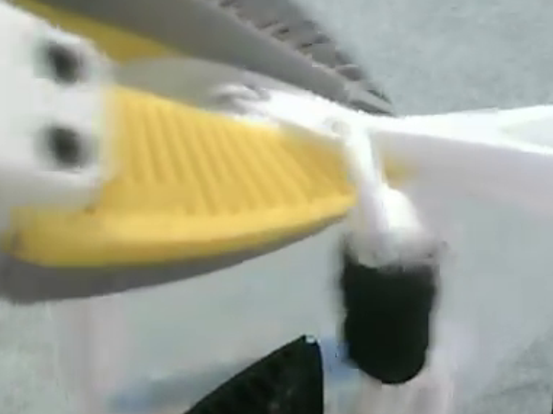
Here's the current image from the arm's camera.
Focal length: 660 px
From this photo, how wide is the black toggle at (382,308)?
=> About 1.6cm.
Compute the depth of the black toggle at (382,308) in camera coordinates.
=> About 12.1cm.
